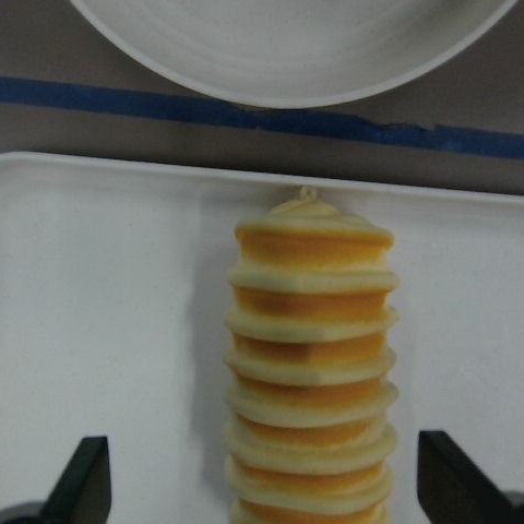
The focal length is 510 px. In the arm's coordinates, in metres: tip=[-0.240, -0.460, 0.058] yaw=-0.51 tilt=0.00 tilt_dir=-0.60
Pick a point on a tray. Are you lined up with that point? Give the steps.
Tray: at (85, 292)
Going straight down, the gripper lands at: (255, 413)
Gap right in the image ≈ -0.069 m
Gap up in the image ≈ 0.040 m
Image right, in the arm's axes = (cos(yaw), sin(yaw)) = (cos(-0.51), sin(-0.51)) = (0.873, -0.488)
Image up, in the arm's axes = (-sin(yaw), cos(yaw)) = (0.488, 0.873)
Move = gap right × image right + gap up × image up = -0.069 × (0.873, -0.488) + 0.040 × (0.488, 0.873) = (-0.041, 0.069) m
Goal = tip + move = (-0.240, -0.460) + (-0.041, 0.069) = (-0.281, -0.391) m
Distance to move = √((-0.041)² + 0.069²) = 0.080 m
Lined up (within 0.02 m)? 0.080 ≥ 0.02, so no
